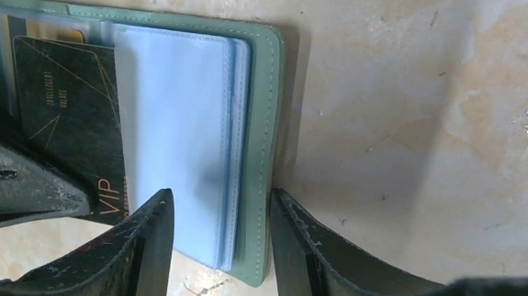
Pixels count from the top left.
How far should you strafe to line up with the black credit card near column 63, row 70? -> 7.0 cm left
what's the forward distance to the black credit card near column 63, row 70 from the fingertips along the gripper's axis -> 5.5 cm
